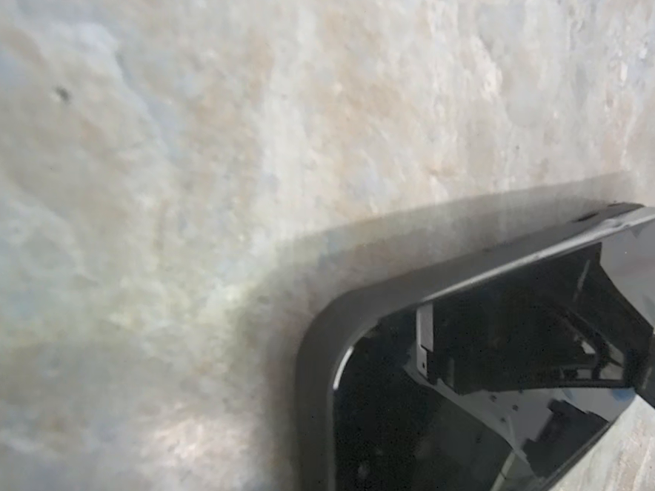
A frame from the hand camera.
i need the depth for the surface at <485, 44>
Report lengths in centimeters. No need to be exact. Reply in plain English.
Maybe 11 centimeters.
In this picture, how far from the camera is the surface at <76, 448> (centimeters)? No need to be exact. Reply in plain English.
The camera is 7 centimeters from the surface at <76, 448>.
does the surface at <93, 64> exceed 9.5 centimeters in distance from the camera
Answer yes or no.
no
